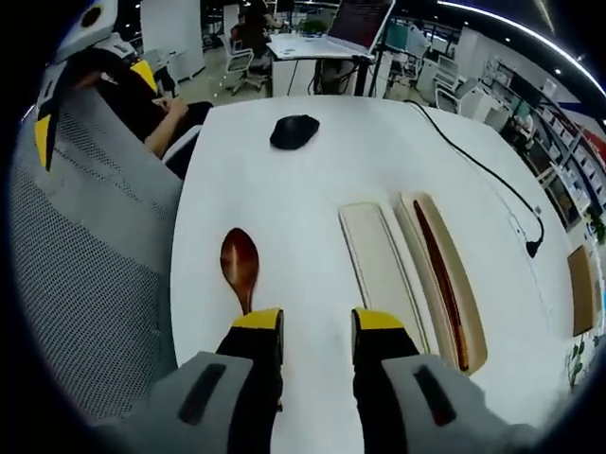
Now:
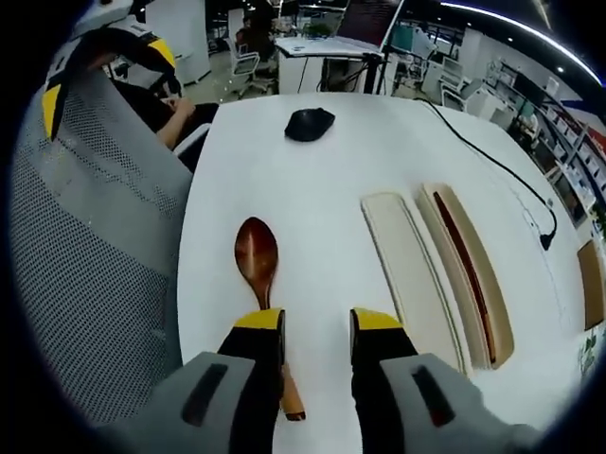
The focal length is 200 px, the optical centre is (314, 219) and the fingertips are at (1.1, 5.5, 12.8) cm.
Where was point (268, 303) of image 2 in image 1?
[250, 307]
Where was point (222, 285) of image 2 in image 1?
[209, 288]
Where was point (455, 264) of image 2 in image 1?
[429, 274]
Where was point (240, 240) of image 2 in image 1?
[225, 249]
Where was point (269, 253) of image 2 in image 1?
[251, 261]
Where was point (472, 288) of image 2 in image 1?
[443, 297]
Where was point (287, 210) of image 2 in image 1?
[268, 220]
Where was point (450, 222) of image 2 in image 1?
[427, 231]
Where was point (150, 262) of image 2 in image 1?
[143, 260]
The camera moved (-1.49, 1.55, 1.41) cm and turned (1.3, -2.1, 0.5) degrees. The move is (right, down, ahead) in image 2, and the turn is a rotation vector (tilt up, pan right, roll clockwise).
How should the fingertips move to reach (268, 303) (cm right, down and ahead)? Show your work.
Same point in image 1: (250, 307)
Lens distortion: too large to triangulate
Estimated depth ≈ 15.3 cm
Right of the camera ≈ -3.8 cm
Down from the camera ≈ 7.0 cm
From the fingertips = (right, down, depth) - fingertips = (-3.8, 7.0, 15.3) - (1.1, 5.5, 12.8) = (-4.9, 1.5, 2.5) cm
Between the fingers? no
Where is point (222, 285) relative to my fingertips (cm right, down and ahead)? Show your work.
Same point in image 1: (209, 288)
Lens distortion: too large to triangulate
Estimated depth ≈ 16.2 cm
Right of the camera ≈ -8.4 cm
Down from the camera ≈ 6.0 cm
From the fingertips = (right, down, depth) - fingertips = (-8.4, 6.0, 16.2) - (1.1, 5.5, 12.8) = (-9.5, 0.5, 3.4) cm
Between the fingers? no
